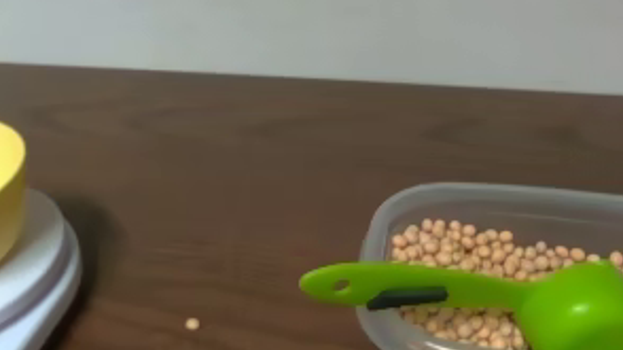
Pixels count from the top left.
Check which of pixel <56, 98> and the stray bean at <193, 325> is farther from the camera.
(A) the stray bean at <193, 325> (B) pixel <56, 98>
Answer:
B
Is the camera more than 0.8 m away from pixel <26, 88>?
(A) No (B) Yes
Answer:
A
